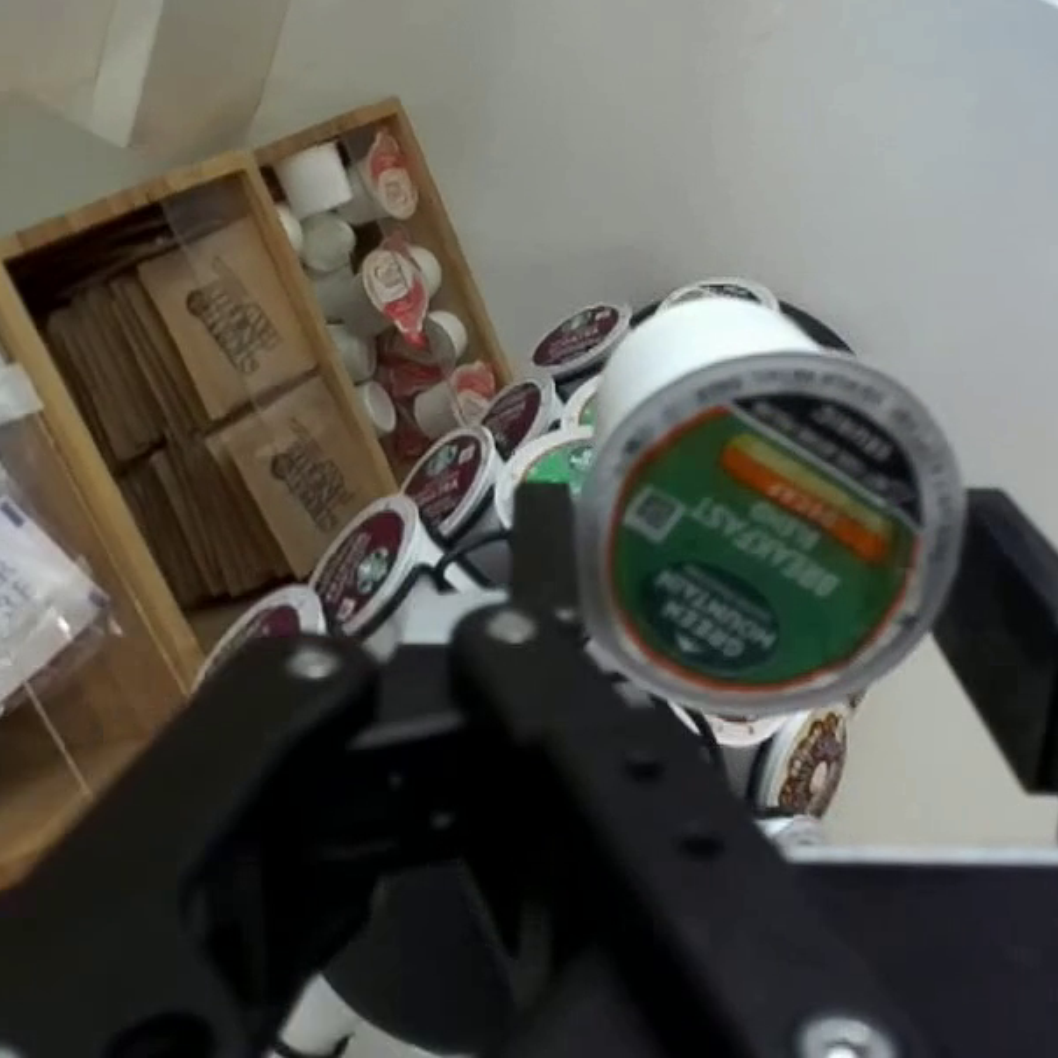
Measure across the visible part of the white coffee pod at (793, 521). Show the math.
Physical size ≈ 4.8 cm
Edges: (587, 470), (958, 562)
Size in pixels = √((958 - 587)² + (562 - 470)²) = 382 px
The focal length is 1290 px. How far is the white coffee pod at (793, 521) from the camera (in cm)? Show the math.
Depth = focal length · physical size / size in pixels = 1290 · 4.8 / 382 = 16.2 cm
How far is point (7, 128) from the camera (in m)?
0.69
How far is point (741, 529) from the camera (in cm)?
15.9
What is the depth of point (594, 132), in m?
0.57
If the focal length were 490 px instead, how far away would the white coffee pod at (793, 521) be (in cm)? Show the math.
Depth = focal length · physical size / size in pixels = 490 · 4.8 / 382 = 6.2 cm
